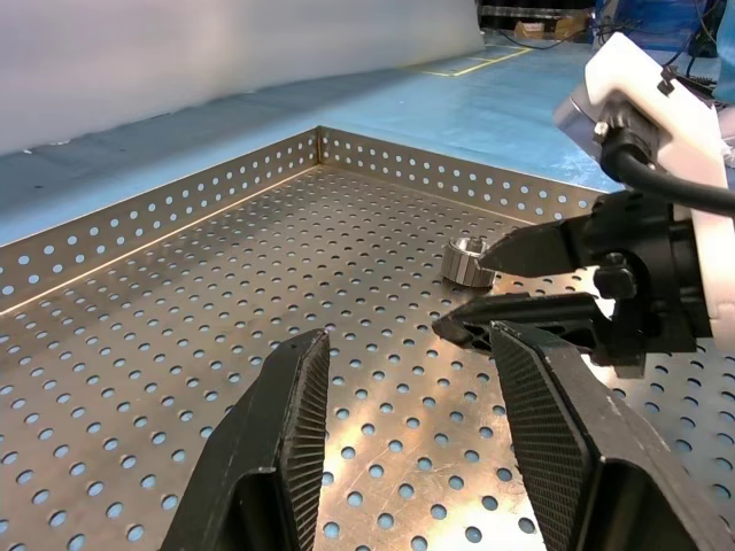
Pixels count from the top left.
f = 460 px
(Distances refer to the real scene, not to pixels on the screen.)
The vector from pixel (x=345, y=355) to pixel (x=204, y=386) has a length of 0.079 meters.
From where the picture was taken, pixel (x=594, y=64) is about 0.158 meters away.
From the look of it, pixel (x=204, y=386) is 0.243 meters from the camera.
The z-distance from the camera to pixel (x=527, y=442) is 0.084 meters.
